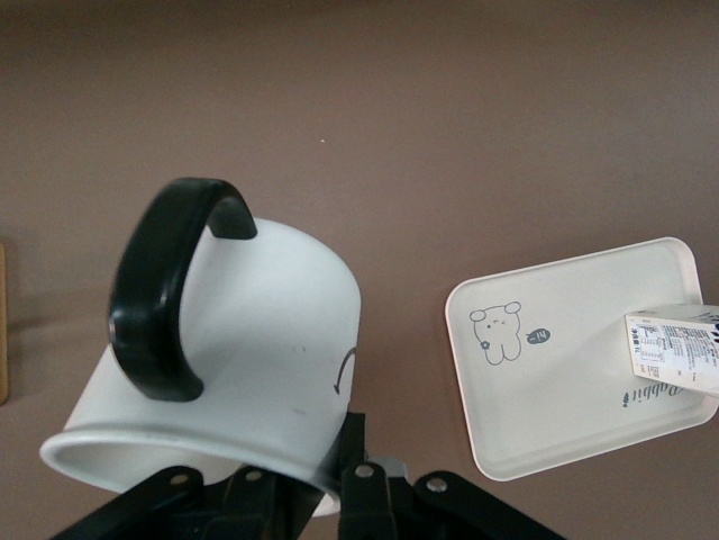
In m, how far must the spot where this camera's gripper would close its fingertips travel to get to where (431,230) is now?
0.332

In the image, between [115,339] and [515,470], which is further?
[515,470]

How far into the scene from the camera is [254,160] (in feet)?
1.447

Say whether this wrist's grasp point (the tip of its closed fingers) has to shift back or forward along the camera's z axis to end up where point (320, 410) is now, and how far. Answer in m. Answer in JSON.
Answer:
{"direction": "back", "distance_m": 0.032}

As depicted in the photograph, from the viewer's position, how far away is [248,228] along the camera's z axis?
0.140m

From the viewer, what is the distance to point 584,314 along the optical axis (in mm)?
486

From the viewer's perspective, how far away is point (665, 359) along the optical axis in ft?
1.485

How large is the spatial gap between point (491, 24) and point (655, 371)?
0.419 meters

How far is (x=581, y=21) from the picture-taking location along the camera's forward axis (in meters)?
0.495

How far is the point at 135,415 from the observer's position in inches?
4.28

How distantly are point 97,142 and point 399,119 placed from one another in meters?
0.303

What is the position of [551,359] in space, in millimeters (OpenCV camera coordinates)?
(208, 94, 479)

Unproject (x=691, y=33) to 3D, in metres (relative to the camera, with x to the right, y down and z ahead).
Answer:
(0.390, -0.287, 0.514)

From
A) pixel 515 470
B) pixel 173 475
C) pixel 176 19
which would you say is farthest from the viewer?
pixel 515 470

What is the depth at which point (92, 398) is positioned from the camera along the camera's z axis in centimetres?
11.5

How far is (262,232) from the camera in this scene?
0.147 meters

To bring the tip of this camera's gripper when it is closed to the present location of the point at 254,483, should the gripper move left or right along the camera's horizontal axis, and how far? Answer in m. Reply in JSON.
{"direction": "left", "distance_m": 0.017}

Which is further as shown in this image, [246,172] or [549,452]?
[549,452]

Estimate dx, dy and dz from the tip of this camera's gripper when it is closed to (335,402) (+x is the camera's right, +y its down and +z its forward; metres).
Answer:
(0.001, -0.021, -0.025)

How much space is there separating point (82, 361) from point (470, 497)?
0.429 metres

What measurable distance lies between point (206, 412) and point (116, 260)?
0.370 metres

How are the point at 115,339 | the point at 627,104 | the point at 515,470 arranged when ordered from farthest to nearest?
1. the point at 627,104
2. the point at 515,470
3. the point at 115,339

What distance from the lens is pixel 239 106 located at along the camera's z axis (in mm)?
440

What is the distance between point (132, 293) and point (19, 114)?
0.452 metres

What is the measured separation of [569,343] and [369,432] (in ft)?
0.794

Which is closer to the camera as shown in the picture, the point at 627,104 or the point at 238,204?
the point at 238,204

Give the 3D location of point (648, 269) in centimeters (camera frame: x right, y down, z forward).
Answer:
(33.0, -0.6, 49.8)
